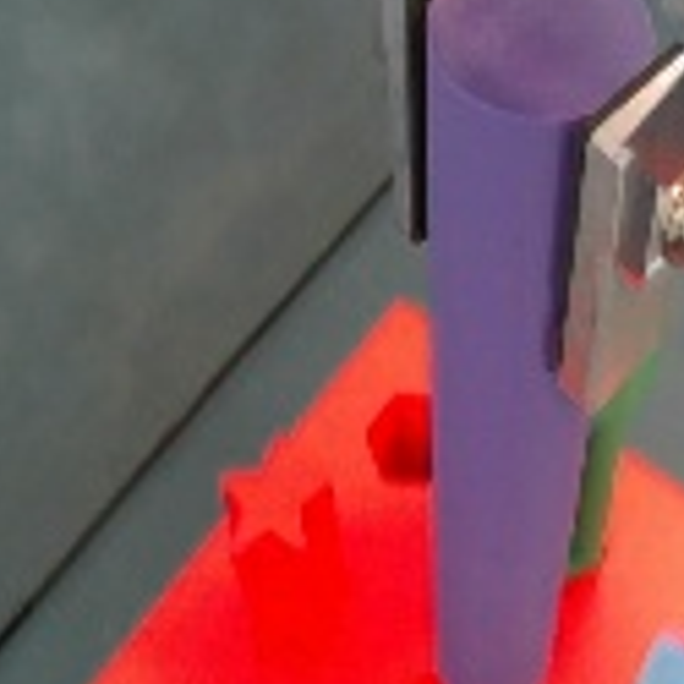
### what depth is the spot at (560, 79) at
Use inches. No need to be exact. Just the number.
5

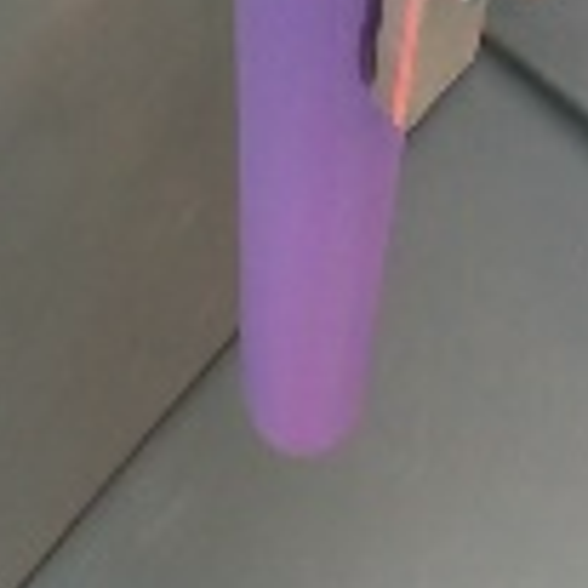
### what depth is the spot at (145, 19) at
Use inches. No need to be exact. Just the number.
16

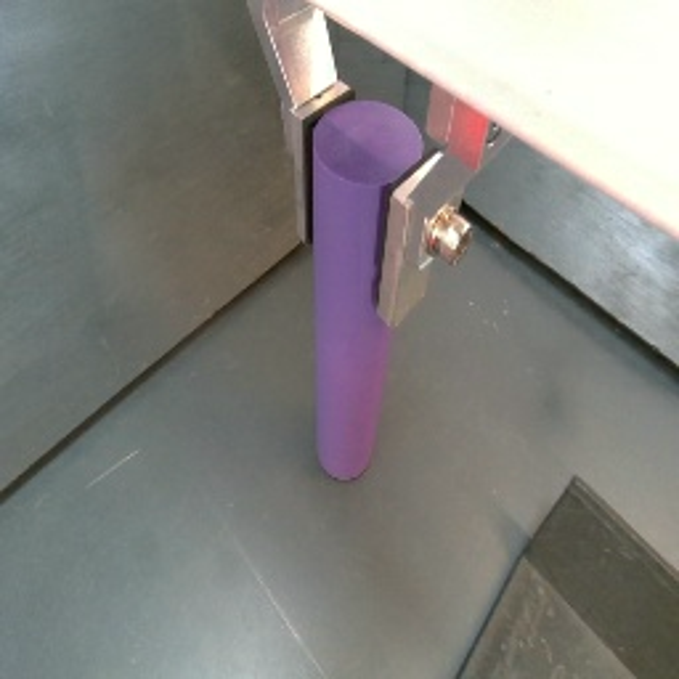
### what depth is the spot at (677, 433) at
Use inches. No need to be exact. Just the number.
10

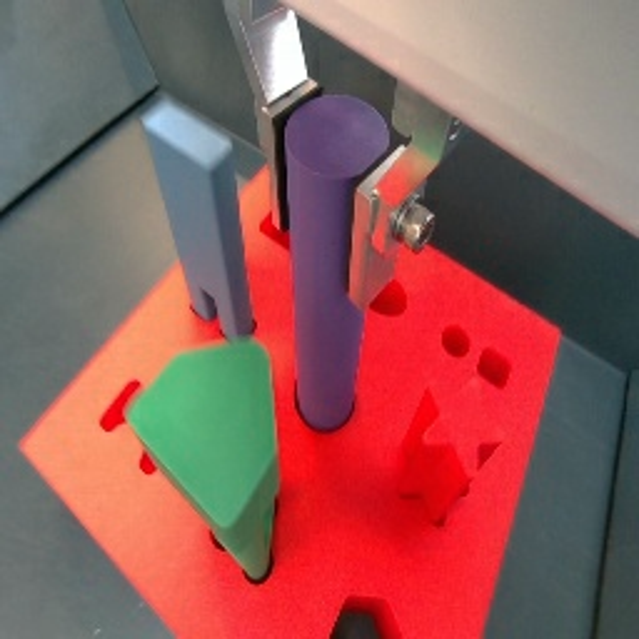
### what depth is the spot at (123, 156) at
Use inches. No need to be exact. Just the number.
15

